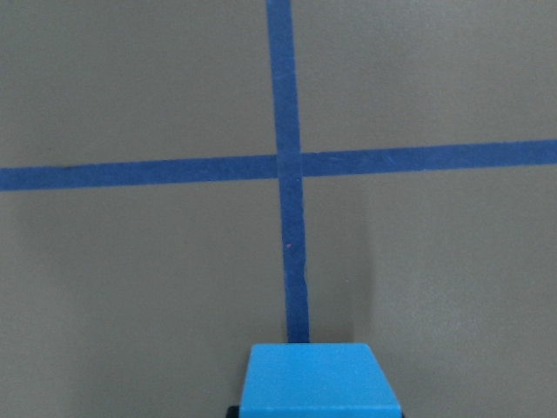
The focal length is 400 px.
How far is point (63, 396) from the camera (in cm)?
18.6
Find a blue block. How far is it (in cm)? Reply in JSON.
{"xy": [294, 380], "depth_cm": 13.2}
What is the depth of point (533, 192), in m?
0.165
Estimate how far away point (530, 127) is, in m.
0.162
